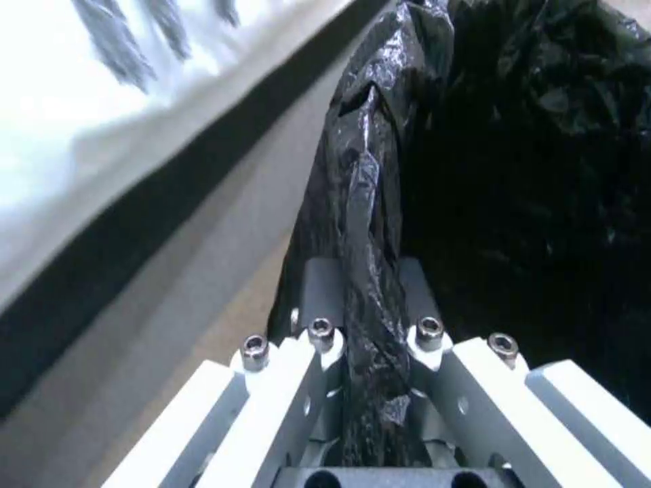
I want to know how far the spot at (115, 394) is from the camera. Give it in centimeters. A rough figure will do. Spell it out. thirty-seven centimetres
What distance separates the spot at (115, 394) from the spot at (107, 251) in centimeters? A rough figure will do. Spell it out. fifteen centimetres
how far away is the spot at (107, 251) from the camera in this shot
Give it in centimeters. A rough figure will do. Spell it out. twenty-nine centimetres
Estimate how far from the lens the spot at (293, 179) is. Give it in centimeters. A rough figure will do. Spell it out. fifty-one centimetres
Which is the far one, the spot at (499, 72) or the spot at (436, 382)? the spot at (499, 72)
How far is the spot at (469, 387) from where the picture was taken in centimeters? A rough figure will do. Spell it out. eight centimetres
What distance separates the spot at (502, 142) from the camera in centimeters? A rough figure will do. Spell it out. nineteen centimetres
